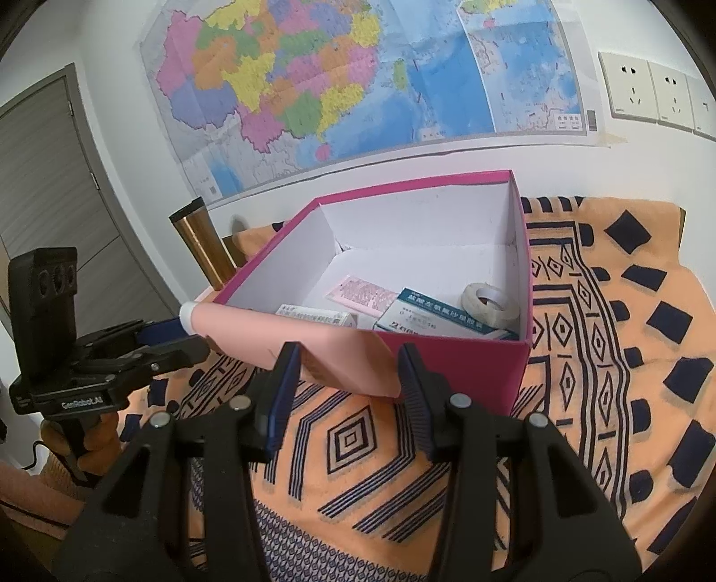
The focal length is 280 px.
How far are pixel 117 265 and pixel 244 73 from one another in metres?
1.221

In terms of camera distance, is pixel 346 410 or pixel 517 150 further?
pixel 517 150

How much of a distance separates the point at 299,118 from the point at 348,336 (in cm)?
42.2

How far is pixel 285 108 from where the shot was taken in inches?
15.85

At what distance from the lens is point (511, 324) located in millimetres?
208

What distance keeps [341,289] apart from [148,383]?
263mm

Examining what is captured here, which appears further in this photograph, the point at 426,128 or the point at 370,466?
the point at 426,128

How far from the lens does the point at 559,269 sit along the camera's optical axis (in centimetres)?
26.3

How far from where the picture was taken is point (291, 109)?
40.0 cm

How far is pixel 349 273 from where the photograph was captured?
0.413 metres

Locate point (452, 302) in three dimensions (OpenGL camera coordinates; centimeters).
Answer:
(11.7, -2.4, -29.0)

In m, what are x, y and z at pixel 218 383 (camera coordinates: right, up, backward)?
(-0.172, -0.137, -0.322)

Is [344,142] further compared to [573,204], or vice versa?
[344,142]

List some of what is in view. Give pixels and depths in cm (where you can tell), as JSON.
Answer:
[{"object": "blue carton", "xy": [430, 314], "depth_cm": 22.3}, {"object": "tape roll", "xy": [490, 305]}, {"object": "white carton", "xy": [313, 316]}, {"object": "tube", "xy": [269, 331], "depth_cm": 14.2}, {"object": "box", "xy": [470, 367], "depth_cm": 14.4}, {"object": "door", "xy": [45, 179]}]

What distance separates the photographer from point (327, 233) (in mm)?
446

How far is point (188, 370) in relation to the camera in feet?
1.199

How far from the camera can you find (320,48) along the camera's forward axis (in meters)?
0.302

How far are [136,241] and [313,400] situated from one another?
4.667 feet
